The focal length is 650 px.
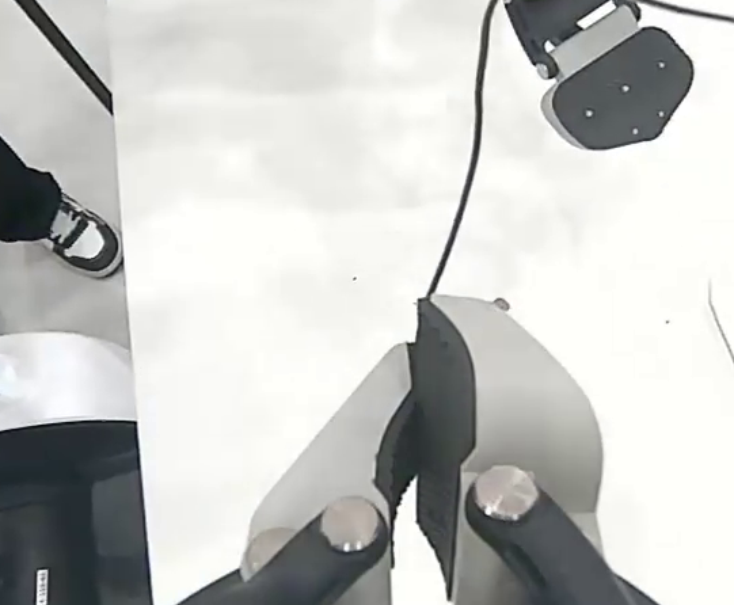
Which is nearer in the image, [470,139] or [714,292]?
[714,292]

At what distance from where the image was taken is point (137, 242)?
0.488m

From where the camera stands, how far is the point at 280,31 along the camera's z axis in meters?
0.527

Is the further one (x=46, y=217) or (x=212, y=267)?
(x=46, y=217)

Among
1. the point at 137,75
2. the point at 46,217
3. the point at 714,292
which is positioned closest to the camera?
the point at 714,292

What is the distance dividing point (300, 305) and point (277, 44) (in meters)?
0.222

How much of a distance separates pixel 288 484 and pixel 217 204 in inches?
16.26

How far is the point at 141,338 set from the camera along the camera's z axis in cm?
45.8

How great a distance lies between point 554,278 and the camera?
40.5cm

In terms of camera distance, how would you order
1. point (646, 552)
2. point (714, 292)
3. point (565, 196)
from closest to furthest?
point (646, 552) → point (714, 292) → point (565, 196)

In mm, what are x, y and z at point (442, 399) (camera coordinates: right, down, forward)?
(11, 16, 100)

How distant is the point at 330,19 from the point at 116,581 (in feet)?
1.788

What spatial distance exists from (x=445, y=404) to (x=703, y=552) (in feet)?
1.007

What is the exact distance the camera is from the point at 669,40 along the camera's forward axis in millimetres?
258

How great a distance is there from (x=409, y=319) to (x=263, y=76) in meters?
0.232

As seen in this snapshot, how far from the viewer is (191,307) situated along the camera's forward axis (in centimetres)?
45.8

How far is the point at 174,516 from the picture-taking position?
0.404m

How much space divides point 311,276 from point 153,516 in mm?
172

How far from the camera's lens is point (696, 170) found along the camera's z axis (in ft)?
1.338

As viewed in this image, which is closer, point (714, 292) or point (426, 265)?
point (714, 292)

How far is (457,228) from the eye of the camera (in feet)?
1.422

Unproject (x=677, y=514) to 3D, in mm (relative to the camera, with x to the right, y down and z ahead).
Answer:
(165, 118, 339)

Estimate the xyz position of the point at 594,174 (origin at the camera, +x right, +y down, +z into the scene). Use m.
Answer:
(0.148, -0.081, 0.424)
